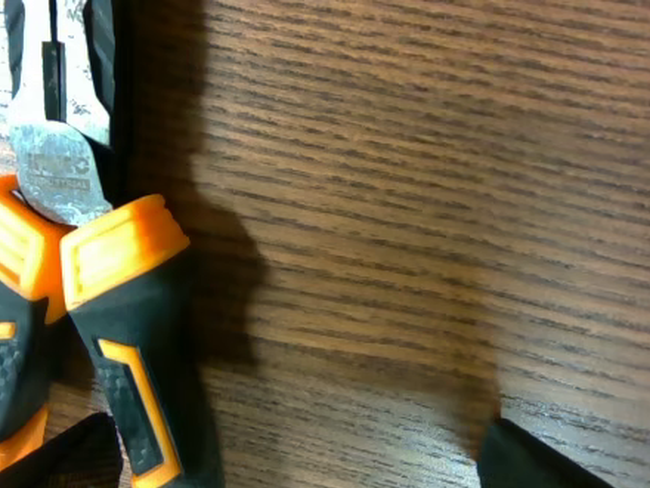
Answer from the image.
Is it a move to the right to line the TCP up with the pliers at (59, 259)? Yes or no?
No
